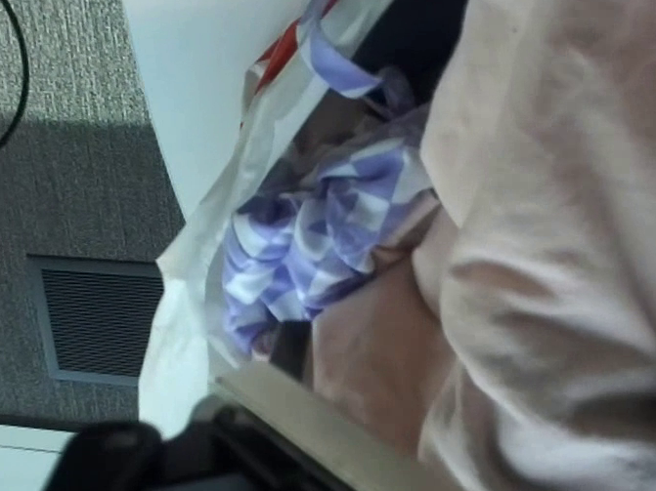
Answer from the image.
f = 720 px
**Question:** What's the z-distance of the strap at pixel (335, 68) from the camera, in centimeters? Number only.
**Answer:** 16.0

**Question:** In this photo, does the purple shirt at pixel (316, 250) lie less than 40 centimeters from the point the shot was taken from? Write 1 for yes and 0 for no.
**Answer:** 1

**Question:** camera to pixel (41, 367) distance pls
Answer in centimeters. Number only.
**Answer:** 134.0

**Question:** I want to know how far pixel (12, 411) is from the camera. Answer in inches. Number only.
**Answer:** 54.8

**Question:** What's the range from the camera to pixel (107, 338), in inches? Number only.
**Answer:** 50.6

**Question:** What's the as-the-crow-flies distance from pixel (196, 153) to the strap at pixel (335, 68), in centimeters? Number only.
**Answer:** 14.7

